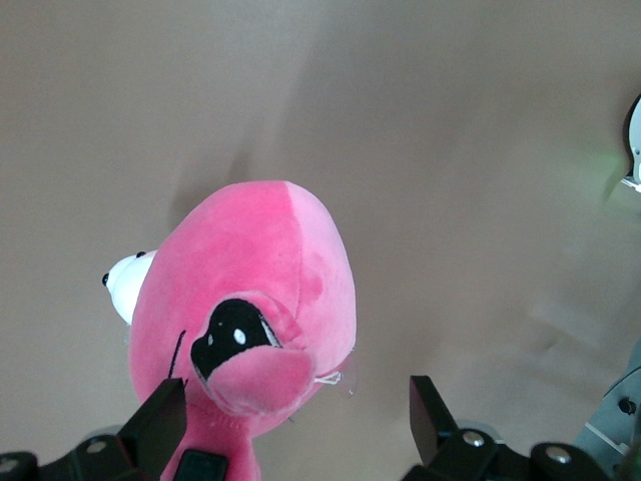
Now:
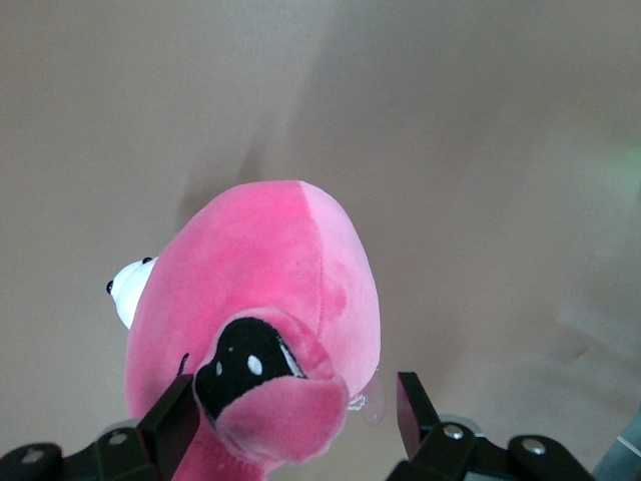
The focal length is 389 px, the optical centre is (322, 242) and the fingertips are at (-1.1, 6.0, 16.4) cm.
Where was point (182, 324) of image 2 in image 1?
[180, 305]
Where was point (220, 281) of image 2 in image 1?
[213, 269]
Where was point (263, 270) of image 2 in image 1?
[250, 260]
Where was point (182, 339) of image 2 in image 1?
[180, 318]
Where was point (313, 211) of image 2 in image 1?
[296, 209]
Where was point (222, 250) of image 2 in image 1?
[215, 242]
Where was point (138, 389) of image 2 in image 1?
[142, 361]
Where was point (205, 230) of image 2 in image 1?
[201, 225]
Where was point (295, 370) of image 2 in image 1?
[273, 342]
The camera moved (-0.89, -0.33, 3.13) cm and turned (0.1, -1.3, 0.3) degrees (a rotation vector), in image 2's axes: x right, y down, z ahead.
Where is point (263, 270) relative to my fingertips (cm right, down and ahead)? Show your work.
Match in image 1: (250, 260)
Lens distortion: small
With the camera's turn undone = (250, 260) rotated by (-0.1, 1.3, -0.3) degrees = (259, 261)
Parallax in y = 261 - 270 = -9 px, too small to triangulate
Depth ≈ 14.9 cm
Right of the camera = (x - centre x) × depth / focal length = (263 - 322) × 14.9 / 389 = -2.3 cm
Down from the camera = (y - centre y) × depth / focal length = (270 - 242) × 14.9 / 389 = 1.1 cm
Offset = (right, down, depth) - fingertips = (-2.3, 1.1, 14.9) - (-1.1, 6.0, 16.4) = (-1.2, -4.9, -1.5) cm
Between the fingers? no
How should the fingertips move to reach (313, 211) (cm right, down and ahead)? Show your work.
Match in image 1: (296, 209)
Lens distortion: small
With the camera's turn undone = (296, 209) rotated by (-0.1, 1.3, -0.3) degrees = (305, 210)
Parallax in x = 305 - 313 = -8 px, too small to triangulate
Depth ≈ 16.2 cm
Right of the camera = (x - centre x) × depth / focal length = (313 - 322) × 16.2 / 389 = -0.4 cm
Down from the camera = (y - centre y) × depth / focal length = (211 - 242) × 16.2 / 389 = -1.3 cm
Offset = (right, down, depth) - fingertips = (-0.4, -1.3, 16.2) - (-1.1, 6.0, 16.4) = (0.7, -7.3, -0.2) cm
Between the fingers? no
